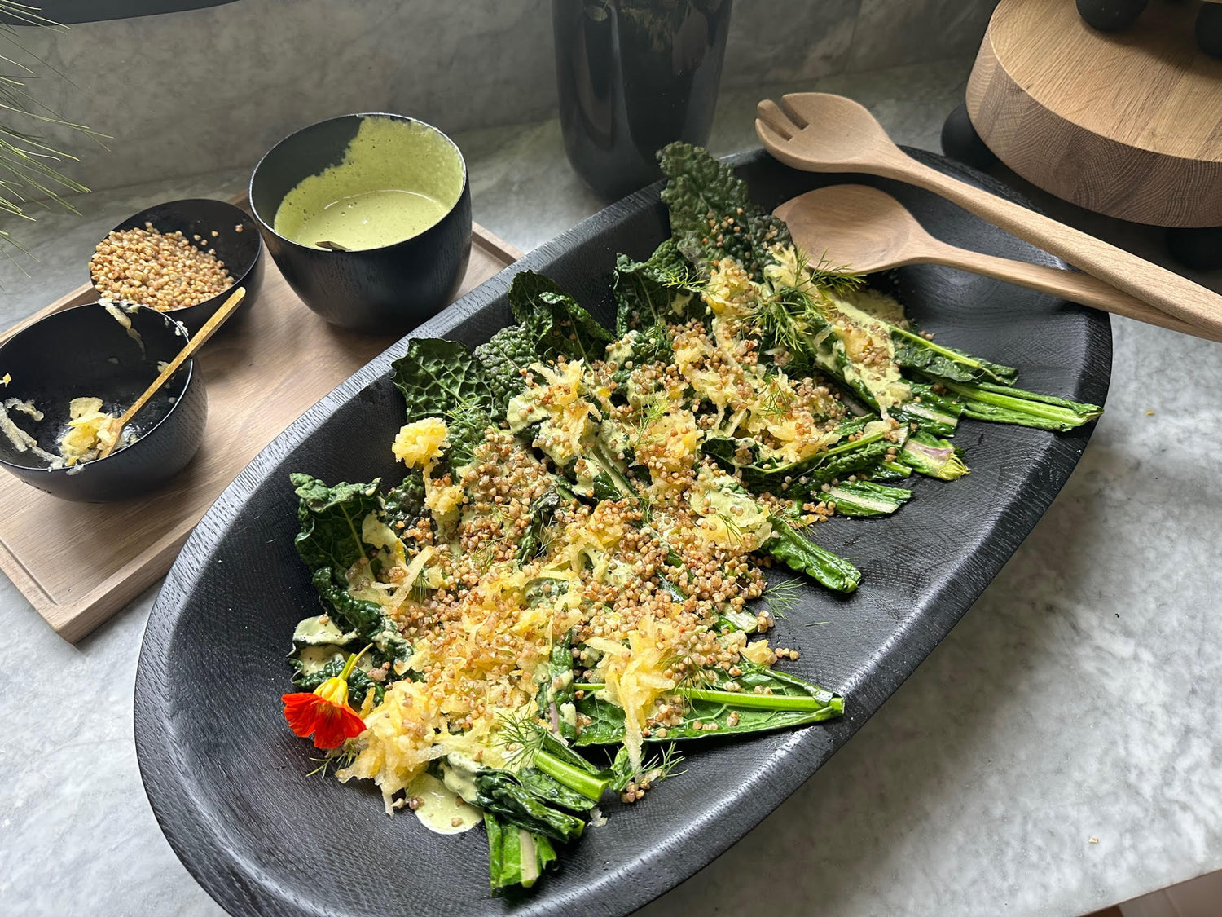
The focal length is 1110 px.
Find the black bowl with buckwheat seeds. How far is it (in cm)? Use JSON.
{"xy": [181, 259], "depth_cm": 66.6}
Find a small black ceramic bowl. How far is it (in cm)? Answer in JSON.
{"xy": [363, 271], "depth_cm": 59.7}
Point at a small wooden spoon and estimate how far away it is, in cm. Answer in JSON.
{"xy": [173, 368], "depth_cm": 58.5}
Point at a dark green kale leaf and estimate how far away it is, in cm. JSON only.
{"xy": [725, 708], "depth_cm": 50.3}
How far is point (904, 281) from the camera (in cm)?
66.0
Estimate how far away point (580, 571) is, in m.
0.549
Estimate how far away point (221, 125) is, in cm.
74.5
